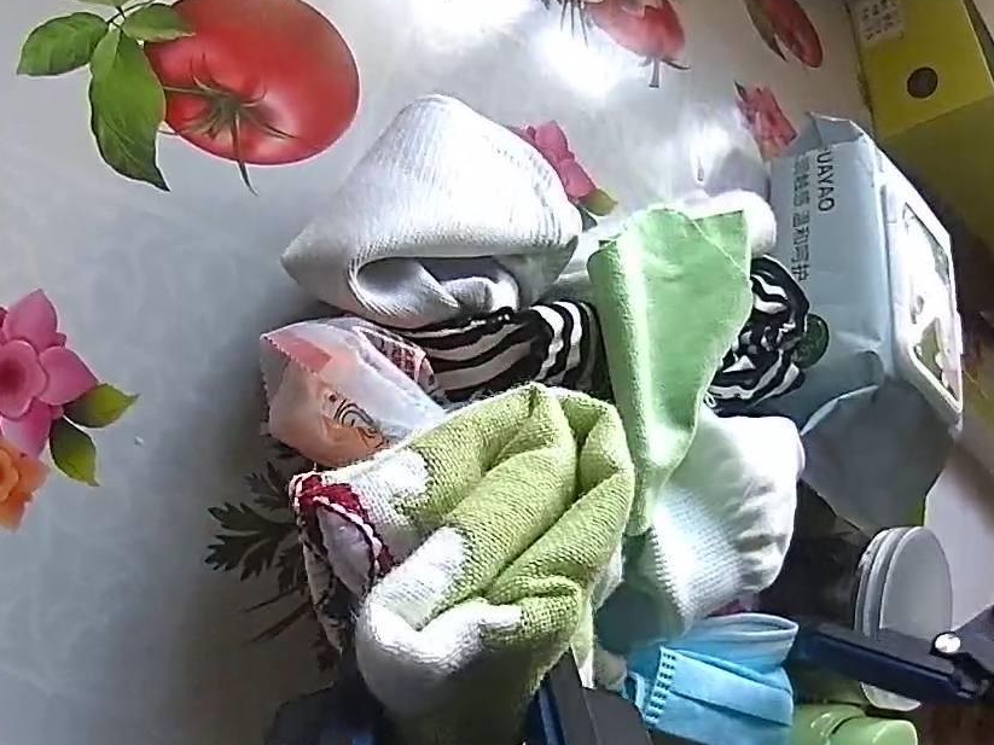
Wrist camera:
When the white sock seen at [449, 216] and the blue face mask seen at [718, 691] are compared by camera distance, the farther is the blue face mask.
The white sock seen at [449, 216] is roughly 5.2 cm across.
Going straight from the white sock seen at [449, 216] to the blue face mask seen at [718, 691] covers 16.3 cm.
